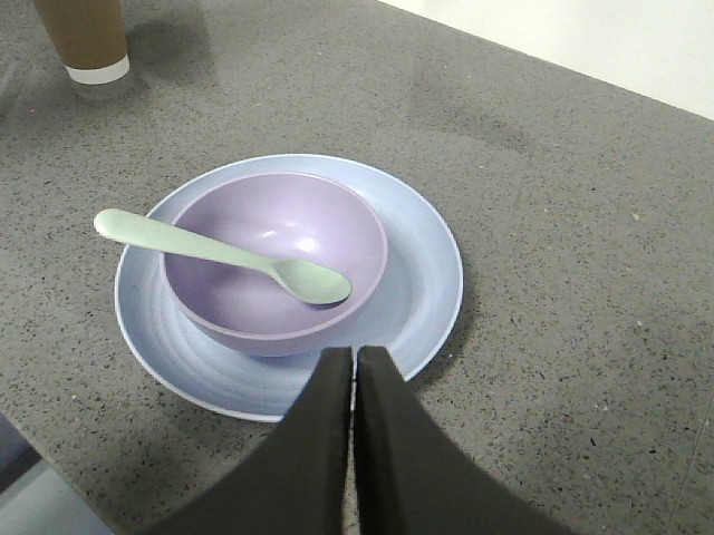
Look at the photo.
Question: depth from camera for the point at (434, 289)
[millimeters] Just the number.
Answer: 380

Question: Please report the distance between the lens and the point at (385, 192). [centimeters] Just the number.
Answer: 43.0

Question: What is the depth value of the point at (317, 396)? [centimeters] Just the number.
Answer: 9.3

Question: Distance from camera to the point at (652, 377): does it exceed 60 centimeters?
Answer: No.

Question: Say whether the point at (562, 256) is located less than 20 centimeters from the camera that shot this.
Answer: No.

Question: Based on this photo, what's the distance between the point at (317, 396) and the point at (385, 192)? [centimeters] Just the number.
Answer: 34.6

